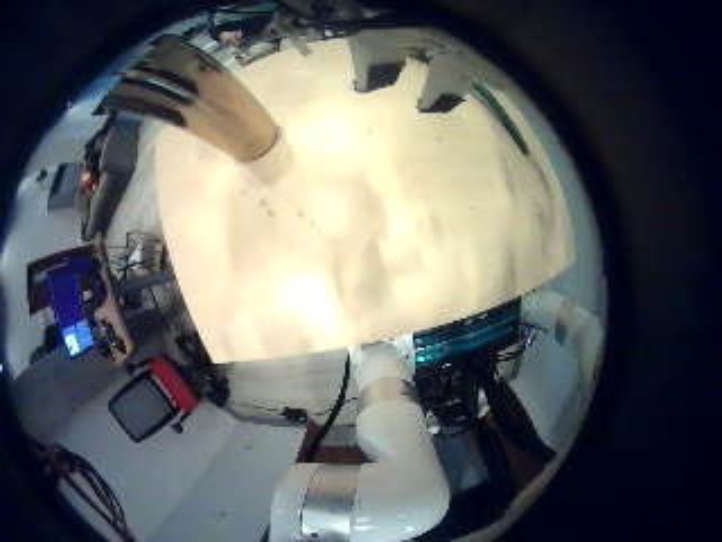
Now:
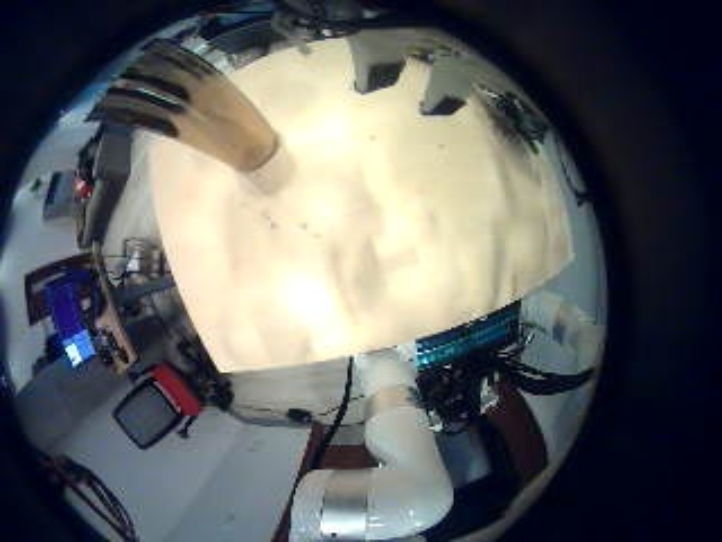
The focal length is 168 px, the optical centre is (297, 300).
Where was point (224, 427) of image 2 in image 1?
[219, 424]
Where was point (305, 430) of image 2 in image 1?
[301, 429]
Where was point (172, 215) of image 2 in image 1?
[175, 204]
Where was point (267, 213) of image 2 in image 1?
[266, 201]
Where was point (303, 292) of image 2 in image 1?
[299, 281]
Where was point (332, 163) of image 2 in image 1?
[332, 155]
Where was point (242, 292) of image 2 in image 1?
[239, 280]
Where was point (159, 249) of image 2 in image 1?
[161, 243]
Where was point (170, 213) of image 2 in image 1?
[173, 202]
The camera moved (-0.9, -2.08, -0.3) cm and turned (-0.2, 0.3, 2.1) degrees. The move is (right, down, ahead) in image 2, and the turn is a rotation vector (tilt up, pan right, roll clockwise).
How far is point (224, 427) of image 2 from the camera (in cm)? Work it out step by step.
Match in image 1: (219, 424)
Lens distortion: too large to triangulate
Depth by eye ≈ 147.0 cm
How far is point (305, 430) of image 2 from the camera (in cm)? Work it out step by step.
Match in image 1: (301, 429)
Lens distortion: too large to triangulate
Depth by eye ≈ 132.0 cm
